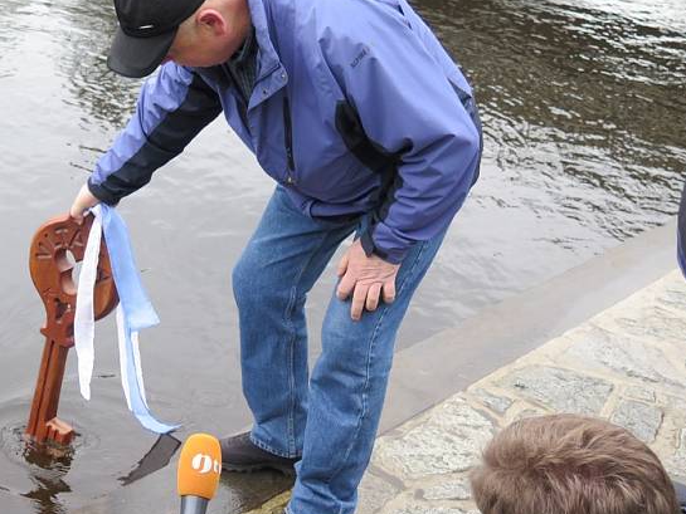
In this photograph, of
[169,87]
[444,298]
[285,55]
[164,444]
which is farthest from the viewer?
[444,298]

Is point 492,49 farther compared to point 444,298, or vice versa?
point 492,49

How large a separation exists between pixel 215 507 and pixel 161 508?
197mm

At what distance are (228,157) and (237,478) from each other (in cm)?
562

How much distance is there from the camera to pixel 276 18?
9.11 ft

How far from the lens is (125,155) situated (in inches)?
138

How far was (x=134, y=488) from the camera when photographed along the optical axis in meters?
3.78

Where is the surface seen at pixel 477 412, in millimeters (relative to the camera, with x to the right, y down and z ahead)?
(579, 671, 4356)

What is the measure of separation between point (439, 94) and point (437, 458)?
5.72 feet

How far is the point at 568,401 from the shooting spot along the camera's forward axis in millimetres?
4510

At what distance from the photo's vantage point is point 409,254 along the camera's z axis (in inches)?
122

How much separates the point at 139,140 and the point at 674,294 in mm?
3550

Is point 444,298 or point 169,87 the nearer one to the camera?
point 169,87

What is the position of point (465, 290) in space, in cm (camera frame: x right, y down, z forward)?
(90, 25, 749)

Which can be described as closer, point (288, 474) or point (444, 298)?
point (288, 474)

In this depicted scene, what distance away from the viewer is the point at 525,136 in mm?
10726

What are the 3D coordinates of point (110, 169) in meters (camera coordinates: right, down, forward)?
(-0.82, -0.31, 3.57)

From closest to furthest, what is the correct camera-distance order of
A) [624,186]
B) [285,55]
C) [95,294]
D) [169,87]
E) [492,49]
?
[285,55] < [169,87] < [95,294] < [624,186] < [492,49]

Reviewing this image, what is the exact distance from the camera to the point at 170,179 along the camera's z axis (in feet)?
28.2

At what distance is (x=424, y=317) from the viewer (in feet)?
23.2

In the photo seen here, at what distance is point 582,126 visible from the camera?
11.3 m

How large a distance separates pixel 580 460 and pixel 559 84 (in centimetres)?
1144

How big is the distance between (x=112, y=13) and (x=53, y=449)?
958cm
